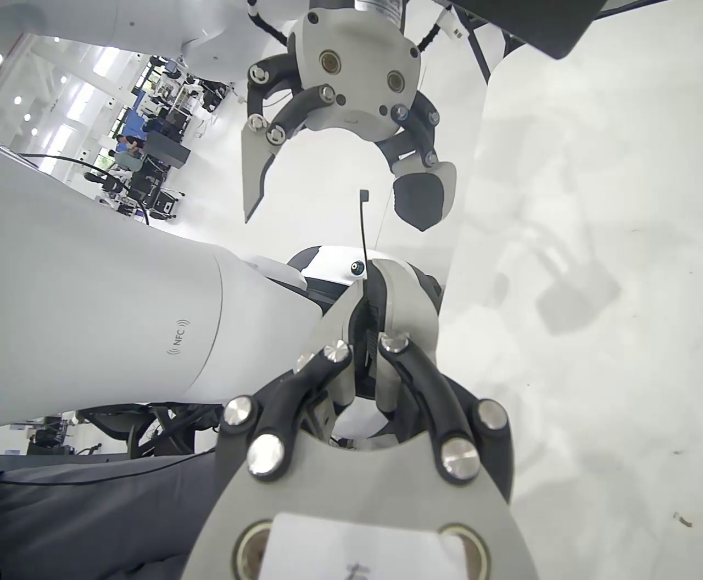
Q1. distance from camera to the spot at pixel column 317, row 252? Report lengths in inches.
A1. 40.3

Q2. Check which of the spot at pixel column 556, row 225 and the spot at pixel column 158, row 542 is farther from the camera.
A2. spot at pixel column 158, row 542

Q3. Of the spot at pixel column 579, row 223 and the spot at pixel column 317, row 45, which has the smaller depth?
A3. spot at pixel column 317, row 45

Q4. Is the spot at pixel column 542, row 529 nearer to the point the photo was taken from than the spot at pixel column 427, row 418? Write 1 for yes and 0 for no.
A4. 0

